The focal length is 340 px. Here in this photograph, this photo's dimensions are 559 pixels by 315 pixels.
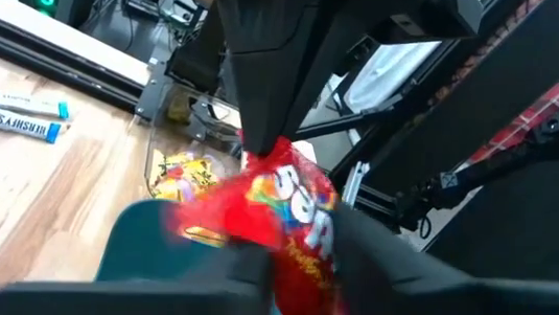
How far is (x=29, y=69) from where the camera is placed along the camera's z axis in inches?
20.61

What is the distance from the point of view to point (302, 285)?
88 mm

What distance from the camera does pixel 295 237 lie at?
86mm

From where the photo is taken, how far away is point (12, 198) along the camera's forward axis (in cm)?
37.2

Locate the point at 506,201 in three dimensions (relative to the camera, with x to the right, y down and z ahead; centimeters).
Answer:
(98.8, 19.1, 146.7)

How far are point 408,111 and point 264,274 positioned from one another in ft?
2.041

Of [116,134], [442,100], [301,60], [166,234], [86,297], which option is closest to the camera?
[86,297]

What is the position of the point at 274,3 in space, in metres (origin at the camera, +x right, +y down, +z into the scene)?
(-0.002, -0.048, 0.106)

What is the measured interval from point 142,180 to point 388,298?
48.5 centimetres

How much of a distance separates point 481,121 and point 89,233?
8.558ft

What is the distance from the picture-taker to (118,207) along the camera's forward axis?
440 millimetres

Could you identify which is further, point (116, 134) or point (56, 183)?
point (116, 134)

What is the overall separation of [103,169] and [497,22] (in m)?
0.649

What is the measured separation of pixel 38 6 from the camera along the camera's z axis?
176.7 centimetres

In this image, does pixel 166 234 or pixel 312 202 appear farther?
pixel 166 234

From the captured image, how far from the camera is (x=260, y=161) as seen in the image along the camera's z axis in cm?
10.8

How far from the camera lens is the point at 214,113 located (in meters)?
0.648

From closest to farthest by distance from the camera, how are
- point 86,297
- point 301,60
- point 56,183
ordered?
1. point 86,297
2. point 301,60
3. point 56,183

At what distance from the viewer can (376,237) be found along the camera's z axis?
7.8 cm

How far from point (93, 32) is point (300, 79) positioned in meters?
2.400

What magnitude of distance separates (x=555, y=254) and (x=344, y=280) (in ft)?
5.439

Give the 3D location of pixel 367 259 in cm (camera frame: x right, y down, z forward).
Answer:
(1.9, 2.2, 7.4)

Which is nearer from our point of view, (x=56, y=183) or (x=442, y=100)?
(x=56, y=183)
